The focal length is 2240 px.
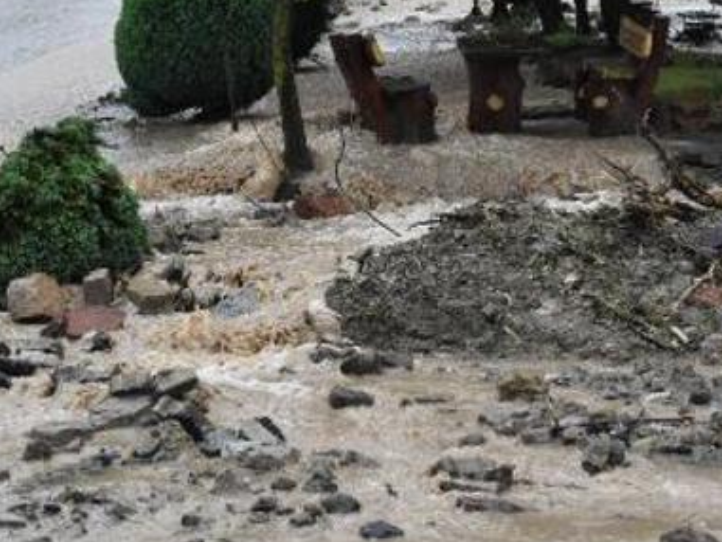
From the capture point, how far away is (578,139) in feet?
60.8

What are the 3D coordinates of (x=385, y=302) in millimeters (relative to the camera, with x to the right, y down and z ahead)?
(135, 171, 12279)

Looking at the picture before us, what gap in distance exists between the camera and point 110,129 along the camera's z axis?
21794 millimetres

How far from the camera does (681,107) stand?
64.0 feet

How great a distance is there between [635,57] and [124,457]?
34.1ft

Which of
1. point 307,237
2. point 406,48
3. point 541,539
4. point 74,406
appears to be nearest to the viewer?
point 541,539

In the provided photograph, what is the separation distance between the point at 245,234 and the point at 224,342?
3.78 metres

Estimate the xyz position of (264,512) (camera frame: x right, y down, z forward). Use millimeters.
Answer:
(-370, 926, 8601)

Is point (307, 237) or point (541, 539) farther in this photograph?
point (307, 237)

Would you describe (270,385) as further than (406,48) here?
No

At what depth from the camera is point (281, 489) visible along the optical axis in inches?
353

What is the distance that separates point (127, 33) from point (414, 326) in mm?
10488

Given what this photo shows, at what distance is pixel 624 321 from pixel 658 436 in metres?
2.26

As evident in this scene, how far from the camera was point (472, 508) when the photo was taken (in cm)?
862

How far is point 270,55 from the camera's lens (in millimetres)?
21788

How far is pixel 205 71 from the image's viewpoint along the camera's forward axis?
2148 centimetres

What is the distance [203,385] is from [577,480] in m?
2.43

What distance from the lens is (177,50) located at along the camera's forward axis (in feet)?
70.3

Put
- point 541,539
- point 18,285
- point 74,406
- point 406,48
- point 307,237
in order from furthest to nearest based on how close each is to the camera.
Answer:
point 406,48 > point 307,237 > point 18,285 > point 74,406 > point 541,539

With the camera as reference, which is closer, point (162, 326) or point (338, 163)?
point (162, 326)

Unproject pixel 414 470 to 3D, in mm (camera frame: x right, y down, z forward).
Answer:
(220, 828, 9307)

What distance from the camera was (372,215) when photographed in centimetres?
1621

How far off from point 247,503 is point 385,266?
4.40 m
